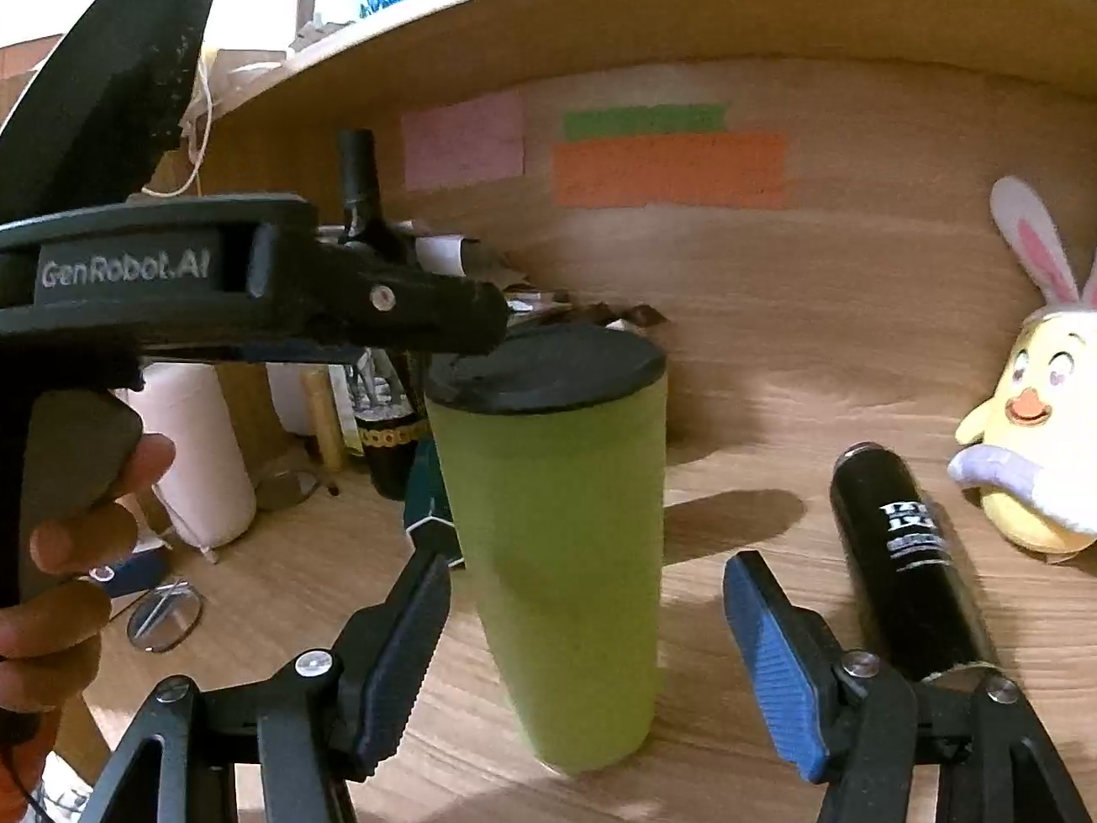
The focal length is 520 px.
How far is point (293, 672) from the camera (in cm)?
6.9
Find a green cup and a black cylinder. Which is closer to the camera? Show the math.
Green cup: pixel (549, 429), depth: about 11.2 cm
Black cylinder: pixel (918, 611), depth: about 18.8 cm
Depths: 11.2 < 18.8
Closer to the camera: green cup
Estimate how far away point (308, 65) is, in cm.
24.2
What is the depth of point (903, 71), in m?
0.271
